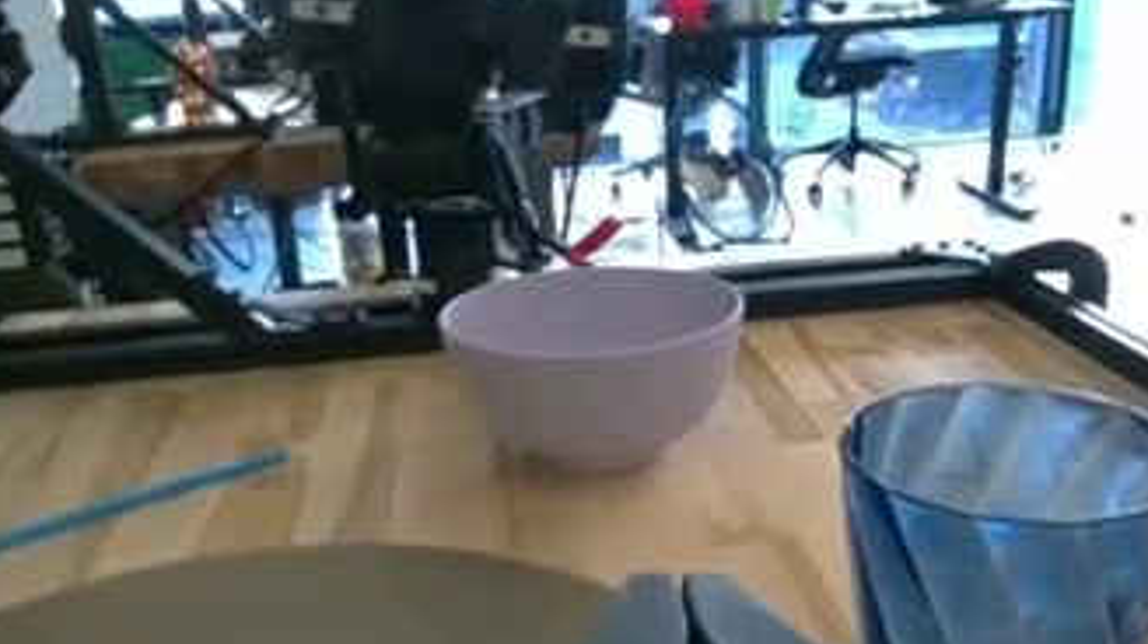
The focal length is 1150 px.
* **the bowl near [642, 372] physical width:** 122 millimeters
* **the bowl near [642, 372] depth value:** 501 millimeters
